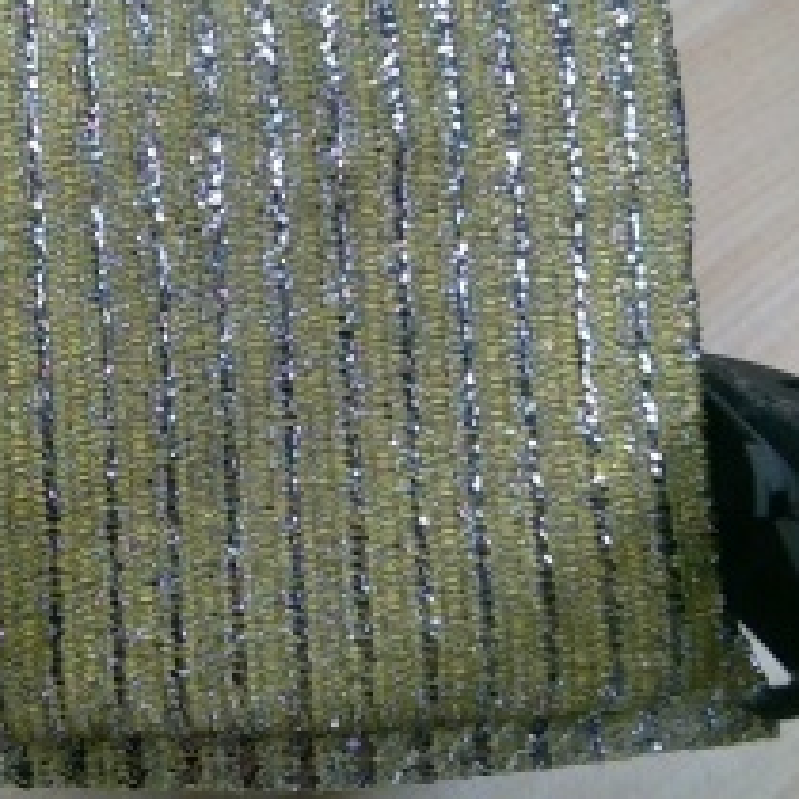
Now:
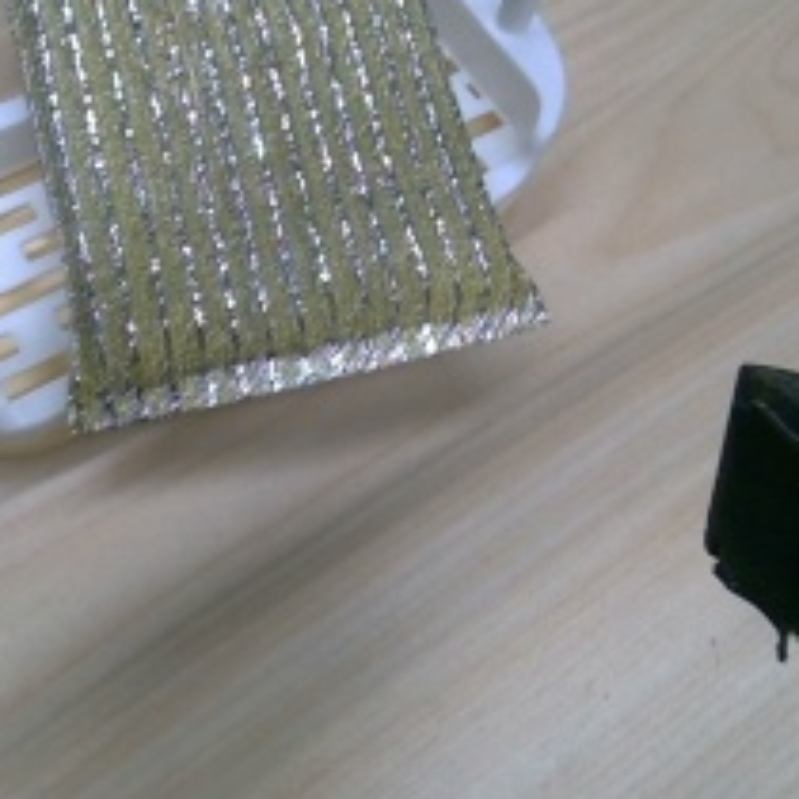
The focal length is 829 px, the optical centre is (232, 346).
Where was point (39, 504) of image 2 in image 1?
out of view
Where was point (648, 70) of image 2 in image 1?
out of view
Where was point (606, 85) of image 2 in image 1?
out of view
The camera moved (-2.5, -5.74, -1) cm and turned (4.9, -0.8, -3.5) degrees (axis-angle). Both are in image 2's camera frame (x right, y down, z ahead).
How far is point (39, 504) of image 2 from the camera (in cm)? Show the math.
In image 1: out of view, so can't triangulate
Depth: about 17.0 cm
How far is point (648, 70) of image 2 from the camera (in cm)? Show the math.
In image 1: out of view, so can't triangulate
Depth: about 21.6 cm
